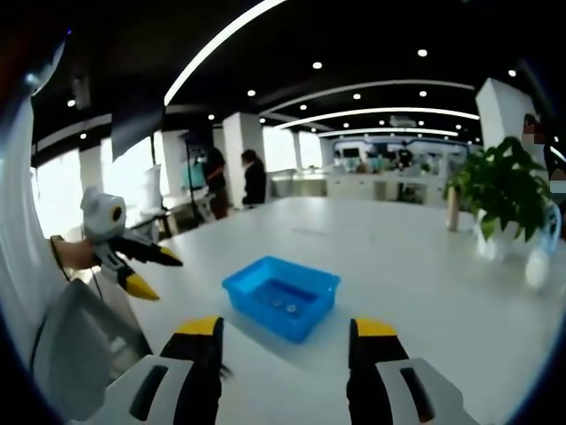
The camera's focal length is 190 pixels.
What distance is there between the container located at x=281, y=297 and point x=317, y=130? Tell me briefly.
Straight line: 5.38 metres.

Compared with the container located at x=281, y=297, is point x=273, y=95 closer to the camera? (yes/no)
no

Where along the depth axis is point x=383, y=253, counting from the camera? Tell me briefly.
0.44 metres from the camera.

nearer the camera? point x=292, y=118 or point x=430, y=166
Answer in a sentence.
Point x=430, y=166 is the nearer one.

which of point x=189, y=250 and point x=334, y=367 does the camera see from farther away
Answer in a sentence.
Point x=189, y=250 sits farther back.

